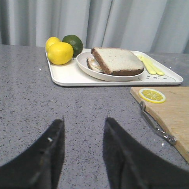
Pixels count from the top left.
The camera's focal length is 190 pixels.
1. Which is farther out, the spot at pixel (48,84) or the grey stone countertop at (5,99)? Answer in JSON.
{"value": "spot at pixel (48,84)"}
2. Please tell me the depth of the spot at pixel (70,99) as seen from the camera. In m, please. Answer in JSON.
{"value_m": 0.405}
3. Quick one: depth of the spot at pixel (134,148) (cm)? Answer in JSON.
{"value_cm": 8.3}
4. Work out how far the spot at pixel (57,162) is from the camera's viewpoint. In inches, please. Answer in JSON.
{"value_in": 3.6}
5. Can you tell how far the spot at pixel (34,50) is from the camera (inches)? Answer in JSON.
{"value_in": 25.0}
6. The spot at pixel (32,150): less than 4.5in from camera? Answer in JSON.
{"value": true}
